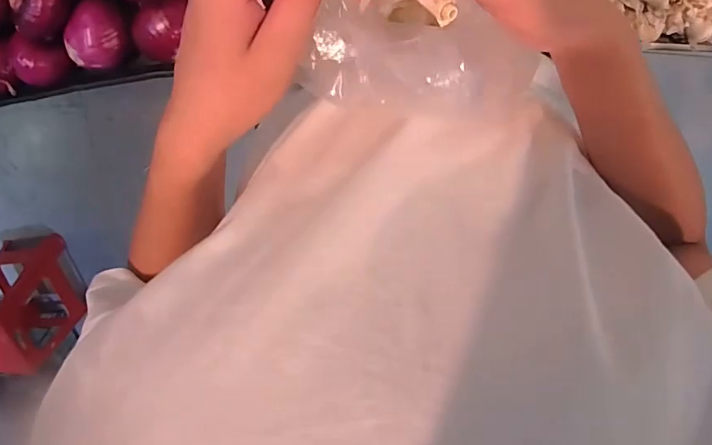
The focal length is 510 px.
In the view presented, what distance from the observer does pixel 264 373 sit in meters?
0.204

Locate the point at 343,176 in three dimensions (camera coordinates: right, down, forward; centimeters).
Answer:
(-0.7, -2.7, 29.2)

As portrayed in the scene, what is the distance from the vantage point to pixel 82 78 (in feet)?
1.643

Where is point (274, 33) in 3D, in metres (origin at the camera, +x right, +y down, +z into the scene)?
(-0.039, -0.091, 0.230)

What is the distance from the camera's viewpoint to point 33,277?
1811 millimetres

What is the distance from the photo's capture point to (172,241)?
1.091 ft

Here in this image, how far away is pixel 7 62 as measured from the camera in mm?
466

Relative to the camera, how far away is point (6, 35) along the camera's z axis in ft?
1.590

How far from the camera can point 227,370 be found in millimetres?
210

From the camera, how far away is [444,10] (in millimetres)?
211

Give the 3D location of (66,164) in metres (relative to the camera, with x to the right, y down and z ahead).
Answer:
(-1.087, -0.206, 1.668)

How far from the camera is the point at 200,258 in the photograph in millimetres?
281
